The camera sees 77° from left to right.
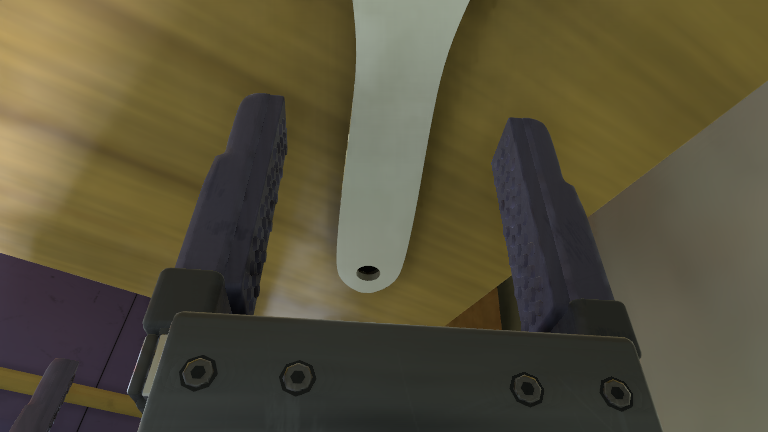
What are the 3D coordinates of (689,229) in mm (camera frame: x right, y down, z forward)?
(273, 12, 436)

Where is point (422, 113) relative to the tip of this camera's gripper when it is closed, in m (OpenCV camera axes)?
(0.008, -0.005, 0.004)

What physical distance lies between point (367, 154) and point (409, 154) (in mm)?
13

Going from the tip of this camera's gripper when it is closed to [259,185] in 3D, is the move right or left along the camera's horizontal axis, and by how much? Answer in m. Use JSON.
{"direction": "left", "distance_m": 0.028}

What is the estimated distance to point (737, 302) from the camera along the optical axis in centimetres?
37.8

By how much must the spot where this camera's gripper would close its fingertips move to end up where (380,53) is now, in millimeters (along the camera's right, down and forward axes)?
(-4, -17, -10)

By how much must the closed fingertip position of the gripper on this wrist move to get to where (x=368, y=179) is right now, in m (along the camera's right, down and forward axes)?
(-0.008, 0.011, 0.026)

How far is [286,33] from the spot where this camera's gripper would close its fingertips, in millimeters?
44

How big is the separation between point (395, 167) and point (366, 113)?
0.023 m

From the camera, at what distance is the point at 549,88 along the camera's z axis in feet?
0.495

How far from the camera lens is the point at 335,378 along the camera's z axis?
0.215 feet

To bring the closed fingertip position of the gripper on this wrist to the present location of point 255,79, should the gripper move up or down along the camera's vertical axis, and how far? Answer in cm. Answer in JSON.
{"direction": "up", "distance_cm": 1.9}

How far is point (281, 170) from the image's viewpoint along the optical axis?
12.0 cm

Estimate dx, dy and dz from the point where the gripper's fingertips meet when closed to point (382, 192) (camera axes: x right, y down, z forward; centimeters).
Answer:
(-0.3, 1.5, 3.1)

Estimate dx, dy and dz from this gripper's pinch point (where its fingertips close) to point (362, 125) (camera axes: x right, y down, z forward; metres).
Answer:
(-0.009, -0.003, 0.008)

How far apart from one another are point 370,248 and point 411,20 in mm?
93

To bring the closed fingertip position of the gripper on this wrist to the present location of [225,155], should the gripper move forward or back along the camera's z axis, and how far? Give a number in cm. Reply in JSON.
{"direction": "back", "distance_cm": 2.5}

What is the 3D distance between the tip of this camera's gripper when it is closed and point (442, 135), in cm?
4.0

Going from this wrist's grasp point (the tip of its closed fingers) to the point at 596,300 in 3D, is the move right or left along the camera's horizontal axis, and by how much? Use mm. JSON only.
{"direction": "right", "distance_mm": 36}

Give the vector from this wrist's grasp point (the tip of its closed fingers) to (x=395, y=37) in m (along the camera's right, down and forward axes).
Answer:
(0.000, -0.020, -0.013)
